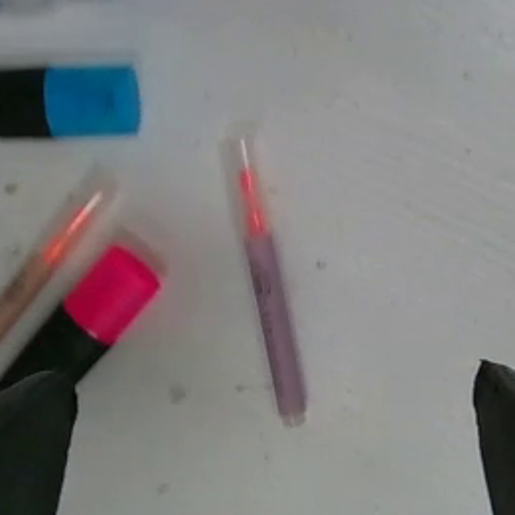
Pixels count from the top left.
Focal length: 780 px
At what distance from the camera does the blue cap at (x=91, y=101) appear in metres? 0.287 m
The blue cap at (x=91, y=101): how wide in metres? 0.024 m
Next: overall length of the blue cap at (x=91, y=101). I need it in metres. 0.035 m
